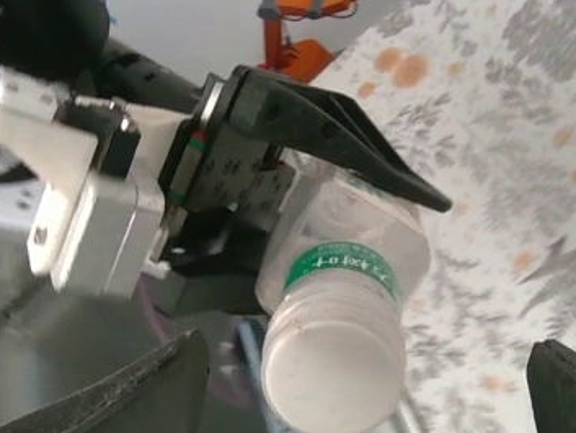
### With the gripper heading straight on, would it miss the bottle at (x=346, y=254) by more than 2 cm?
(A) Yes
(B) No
A

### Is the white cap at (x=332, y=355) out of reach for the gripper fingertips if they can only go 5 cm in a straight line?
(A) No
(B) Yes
A

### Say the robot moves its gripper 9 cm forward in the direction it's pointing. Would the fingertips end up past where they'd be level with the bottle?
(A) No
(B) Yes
B

